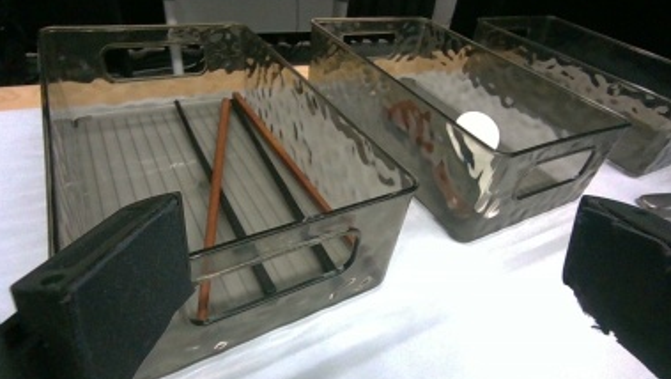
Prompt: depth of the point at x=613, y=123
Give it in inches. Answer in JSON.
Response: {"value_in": 11.8}

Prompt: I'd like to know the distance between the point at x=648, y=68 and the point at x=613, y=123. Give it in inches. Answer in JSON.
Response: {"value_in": 9.9}

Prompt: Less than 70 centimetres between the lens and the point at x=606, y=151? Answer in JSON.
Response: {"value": true}

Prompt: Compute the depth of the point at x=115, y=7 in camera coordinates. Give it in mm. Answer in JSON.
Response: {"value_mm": 1361}

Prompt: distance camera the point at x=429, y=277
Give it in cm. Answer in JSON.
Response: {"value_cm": 24.5}

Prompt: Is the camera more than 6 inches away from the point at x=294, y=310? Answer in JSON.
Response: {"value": true}

